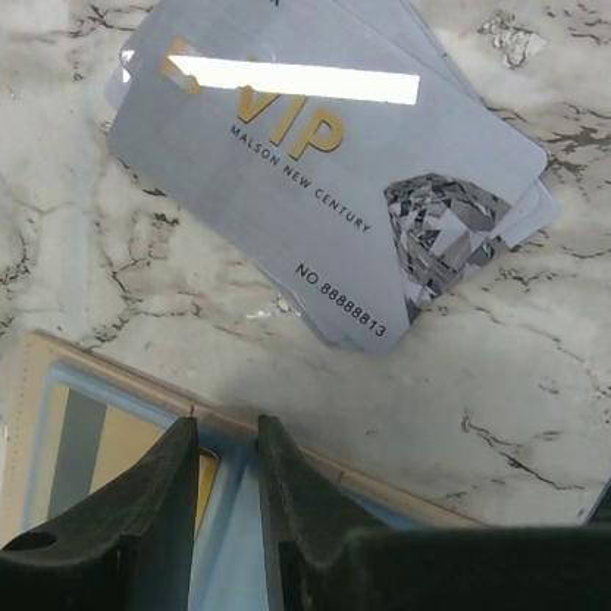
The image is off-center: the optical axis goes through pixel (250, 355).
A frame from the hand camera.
Operator: If the gripper's fingertips are the origin and the axes are the camera's (x right, y down, z forward), what are the pale VIP card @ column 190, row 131's coordinates in inches?
Robot: (-0.3, -2.8, -0.5)
